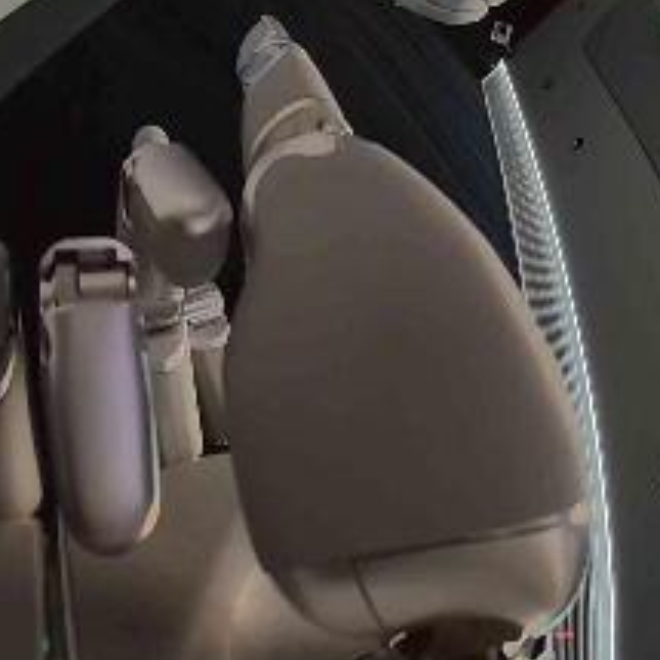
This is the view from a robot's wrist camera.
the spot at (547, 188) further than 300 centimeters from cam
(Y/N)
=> N
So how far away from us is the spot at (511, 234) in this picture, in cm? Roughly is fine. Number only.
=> 201
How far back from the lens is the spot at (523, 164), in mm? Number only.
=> 2060
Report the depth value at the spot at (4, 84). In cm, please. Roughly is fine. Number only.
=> 24
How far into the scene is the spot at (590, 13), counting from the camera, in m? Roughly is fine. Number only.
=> 1.91
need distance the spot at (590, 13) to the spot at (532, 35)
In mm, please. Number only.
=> 416
